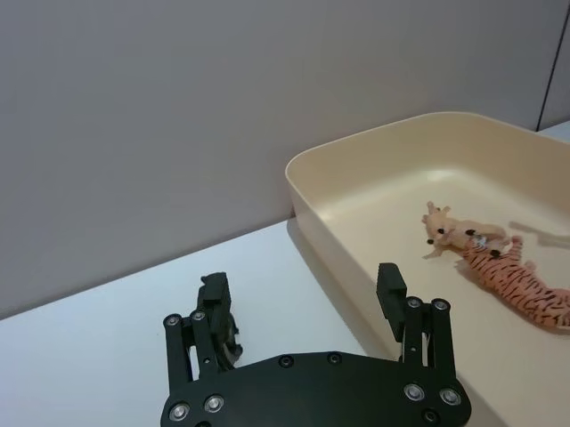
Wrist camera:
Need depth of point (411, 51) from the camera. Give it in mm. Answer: The depth is 365mm.
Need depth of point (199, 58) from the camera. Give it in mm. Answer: The depth is 287mm.
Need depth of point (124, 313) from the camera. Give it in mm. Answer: The depth is 301mm.
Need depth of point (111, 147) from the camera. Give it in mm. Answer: The depth is 294mm.
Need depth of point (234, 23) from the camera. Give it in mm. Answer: The depth is 285mm.
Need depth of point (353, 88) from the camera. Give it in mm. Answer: The depth is 360mm.
